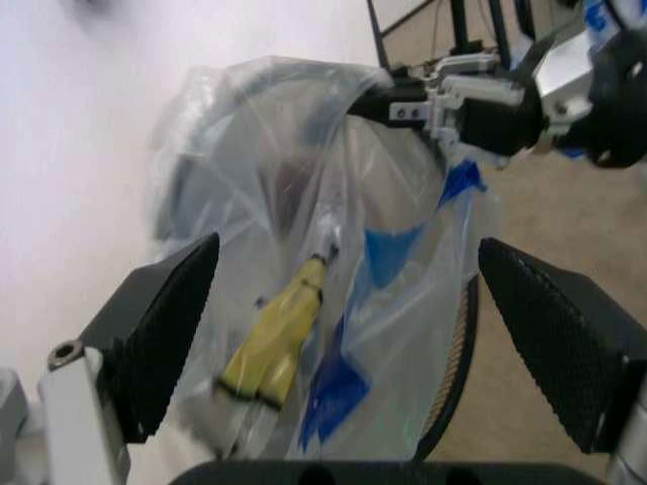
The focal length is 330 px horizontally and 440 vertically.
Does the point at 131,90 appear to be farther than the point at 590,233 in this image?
No

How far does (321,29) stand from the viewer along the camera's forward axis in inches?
24.25

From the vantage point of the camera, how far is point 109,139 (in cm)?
40.2

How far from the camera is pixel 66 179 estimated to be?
0.38 meters

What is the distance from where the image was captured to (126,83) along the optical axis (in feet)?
1.34

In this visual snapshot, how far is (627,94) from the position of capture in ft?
0.66

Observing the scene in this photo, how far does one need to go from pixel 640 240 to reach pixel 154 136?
0.86 meters

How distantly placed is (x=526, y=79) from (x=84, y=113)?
17.63 inches

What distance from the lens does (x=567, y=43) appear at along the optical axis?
0.21m

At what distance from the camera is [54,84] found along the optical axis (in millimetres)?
359

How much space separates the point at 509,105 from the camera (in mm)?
212

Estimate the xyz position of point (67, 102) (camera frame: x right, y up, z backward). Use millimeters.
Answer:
(-289, 121, -369)

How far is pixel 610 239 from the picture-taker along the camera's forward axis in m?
0.65

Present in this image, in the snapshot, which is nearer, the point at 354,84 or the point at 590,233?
the point at 354,84

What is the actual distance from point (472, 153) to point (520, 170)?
83.9 centimetres

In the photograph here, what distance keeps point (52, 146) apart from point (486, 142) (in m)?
0.44

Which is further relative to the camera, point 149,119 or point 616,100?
point 149,119

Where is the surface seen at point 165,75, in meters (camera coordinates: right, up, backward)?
(-0.209, 0.170, -0.436)

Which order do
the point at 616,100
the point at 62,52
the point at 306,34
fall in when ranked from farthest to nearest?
the point at 306,34 > the point at 62,52 > the point at 616,100

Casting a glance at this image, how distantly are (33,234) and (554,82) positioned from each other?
1.645 feet

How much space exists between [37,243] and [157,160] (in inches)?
5.91

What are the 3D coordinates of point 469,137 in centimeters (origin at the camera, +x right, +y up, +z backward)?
(10.5, 5.6, -22.9)

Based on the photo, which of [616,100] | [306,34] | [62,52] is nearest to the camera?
[616,100]
